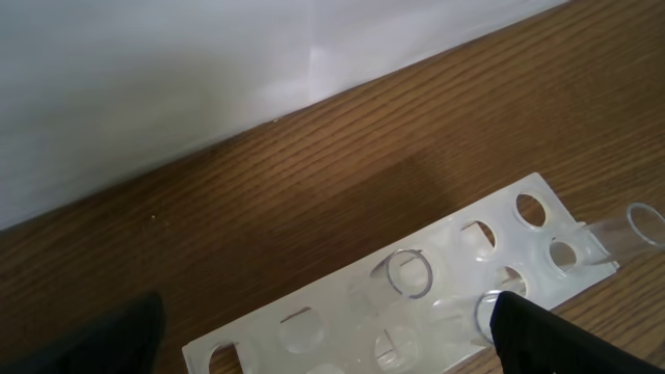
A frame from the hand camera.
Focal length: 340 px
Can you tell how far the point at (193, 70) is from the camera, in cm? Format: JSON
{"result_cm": 19.9}
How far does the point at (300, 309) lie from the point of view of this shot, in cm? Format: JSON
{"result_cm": 14.1}
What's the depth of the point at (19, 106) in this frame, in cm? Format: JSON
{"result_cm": 16.8}
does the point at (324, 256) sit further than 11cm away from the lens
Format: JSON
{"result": true}
